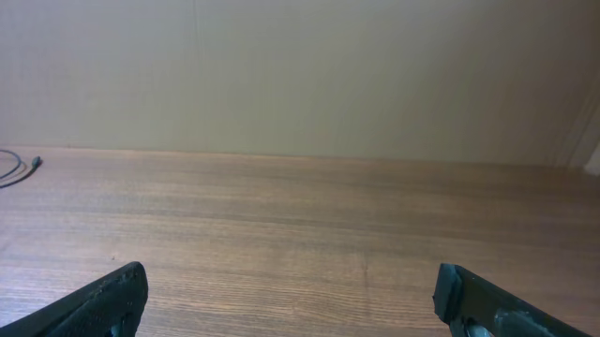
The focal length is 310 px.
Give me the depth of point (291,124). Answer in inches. About 23.9 in
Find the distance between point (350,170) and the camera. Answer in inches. About 22.8 in
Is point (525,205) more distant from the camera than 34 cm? Yes
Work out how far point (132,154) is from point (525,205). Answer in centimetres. About 72.6 cm
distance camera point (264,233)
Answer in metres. About 0.408 m
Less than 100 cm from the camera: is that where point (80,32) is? Yes
